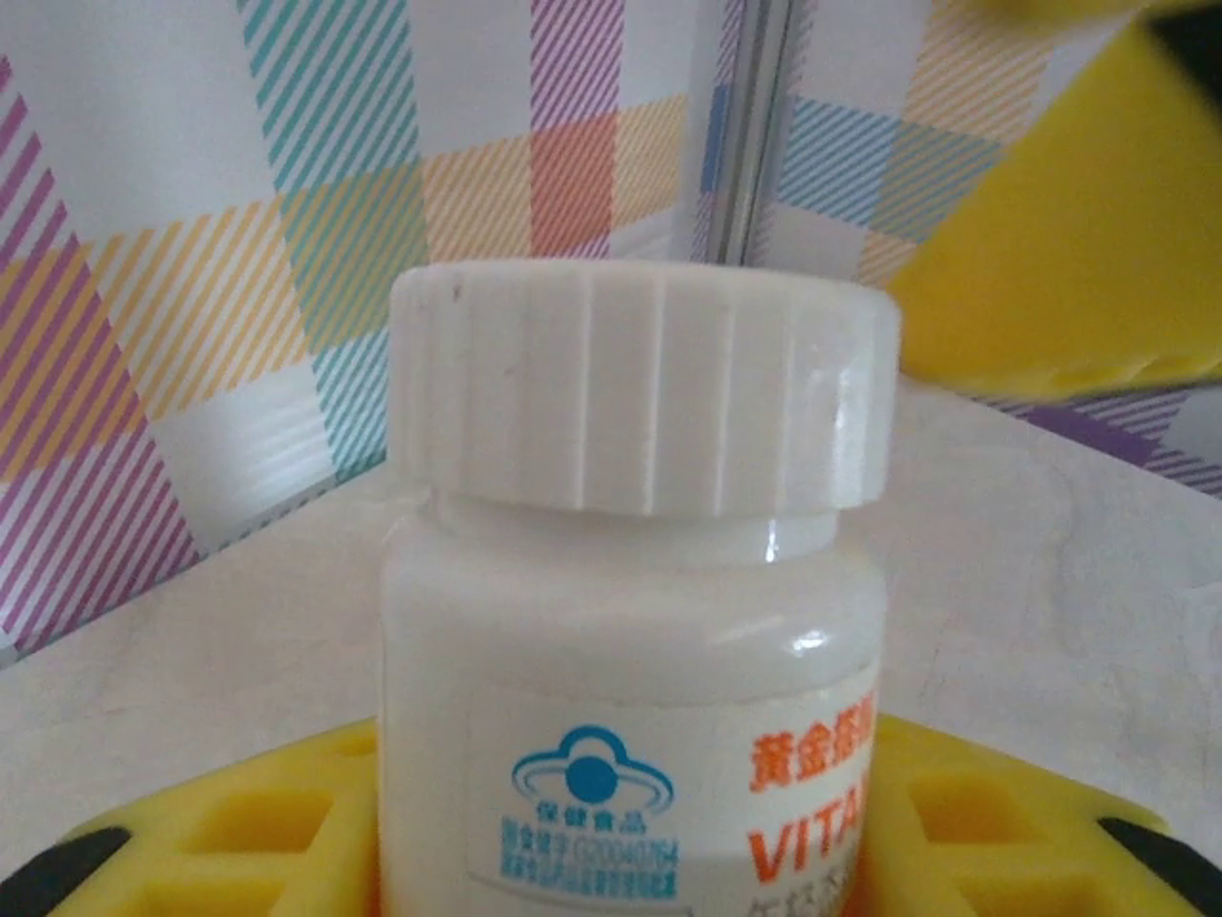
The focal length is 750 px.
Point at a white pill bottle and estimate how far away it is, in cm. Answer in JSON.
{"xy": [631, 575], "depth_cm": 5.2}
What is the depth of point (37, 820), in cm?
28.3
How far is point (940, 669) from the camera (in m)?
0.37
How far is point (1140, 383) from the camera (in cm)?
11.1
